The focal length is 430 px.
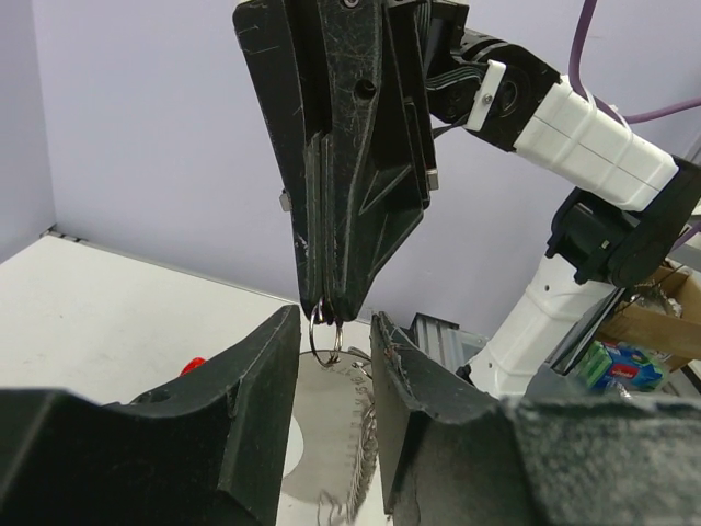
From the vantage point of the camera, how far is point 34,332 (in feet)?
1.984

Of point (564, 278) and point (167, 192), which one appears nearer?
point (564, 278)

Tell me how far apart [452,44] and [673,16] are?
0.541 m

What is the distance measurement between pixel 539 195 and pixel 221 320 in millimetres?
578

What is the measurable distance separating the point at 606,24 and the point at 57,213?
0.975 metres

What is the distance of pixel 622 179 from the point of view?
0.356 m

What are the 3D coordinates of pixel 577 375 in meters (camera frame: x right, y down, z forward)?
(0.459, 0.215, 0.856)

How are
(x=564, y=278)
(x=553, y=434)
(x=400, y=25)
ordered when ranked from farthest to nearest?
(x=564, y=278) → (x=400, y=25) → (x=553, y=434)

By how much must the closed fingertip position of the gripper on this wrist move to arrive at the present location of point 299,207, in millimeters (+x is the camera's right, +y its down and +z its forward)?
(-13, -39, 8)

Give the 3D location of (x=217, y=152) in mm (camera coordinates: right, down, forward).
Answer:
(-225, -197, 737)

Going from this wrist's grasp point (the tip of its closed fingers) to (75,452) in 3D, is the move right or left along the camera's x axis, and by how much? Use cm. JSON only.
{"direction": "left", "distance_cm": 1.7}

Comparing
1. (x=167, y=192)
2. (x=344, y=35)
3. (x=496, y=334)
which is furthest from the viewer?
(x=167, y=192)

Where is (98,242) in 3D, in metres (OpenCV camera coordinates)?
(-0.498, -0.050, 0.851)

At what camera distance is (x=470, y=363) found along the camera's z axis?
551mm

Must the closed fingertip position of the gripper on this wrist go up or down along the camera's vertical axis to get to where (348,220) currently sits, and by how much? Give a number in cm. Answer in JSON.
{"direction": "up", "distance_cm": 3.3}

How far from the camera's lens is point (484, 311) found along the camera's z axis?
86.3 cm

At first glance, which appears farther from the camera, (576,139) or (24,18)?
(24,18)

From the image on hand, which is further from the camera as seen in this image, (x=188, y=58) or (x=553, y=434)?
(x=188, y=58)

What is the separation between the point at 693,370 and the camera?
36.42 inches

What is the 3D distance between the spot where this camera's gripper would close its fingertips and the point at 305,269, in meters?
0.021

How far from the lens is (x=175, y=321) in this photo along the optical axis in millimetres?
696

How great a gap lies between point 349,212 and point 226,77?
627 mm

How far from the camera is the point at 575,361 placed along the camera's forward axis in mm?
839

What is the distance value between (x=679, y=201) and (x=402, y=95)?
342mm

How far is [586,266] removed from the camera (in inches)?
16.44

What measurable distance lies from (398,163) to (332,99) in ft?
0.123

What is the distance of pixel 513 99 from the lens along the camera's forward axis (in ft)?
0.919
